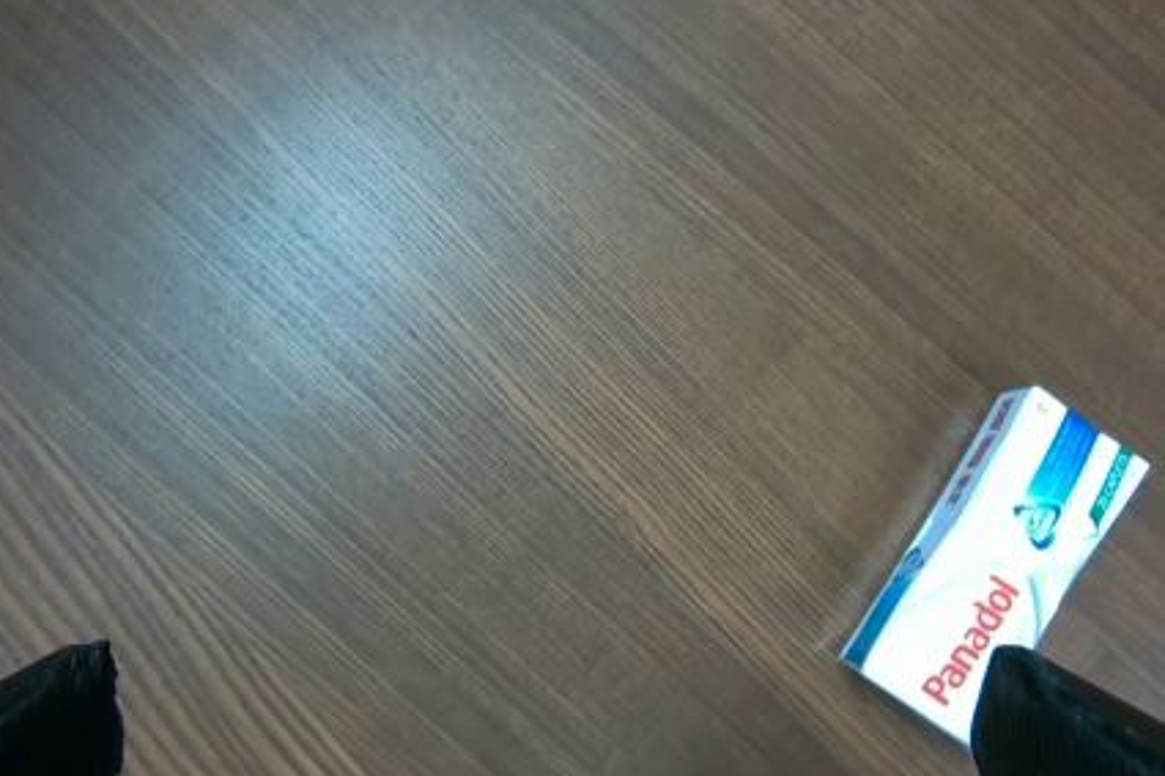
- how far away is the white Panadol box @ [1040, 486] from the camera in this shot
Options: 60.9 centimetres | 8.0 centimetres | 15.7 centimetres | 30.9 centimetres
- 30.9 centimetres
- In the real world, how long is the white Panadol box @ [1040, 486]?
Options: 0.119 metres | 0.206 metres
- 0.119 metres
